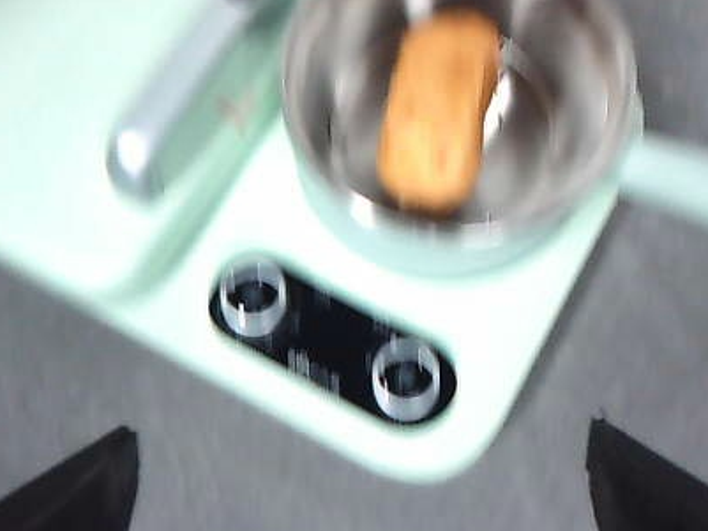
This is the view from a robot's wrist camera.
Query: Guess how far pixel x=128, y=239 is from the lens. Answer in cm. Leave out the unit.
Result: 38.6
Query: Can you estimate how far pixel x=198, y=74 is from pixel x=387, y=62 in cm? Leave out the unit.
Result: 8.9
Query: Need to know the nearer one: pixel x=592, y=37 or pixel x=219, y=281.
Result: pixel x=592, y=37
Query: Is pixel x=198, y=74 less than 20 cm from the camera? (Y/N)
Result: N.
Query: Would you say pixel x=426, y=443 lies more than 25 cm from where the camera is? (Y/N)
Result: Y.
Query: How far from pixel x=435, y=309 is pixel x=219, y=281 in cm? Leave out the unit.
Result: 11.1
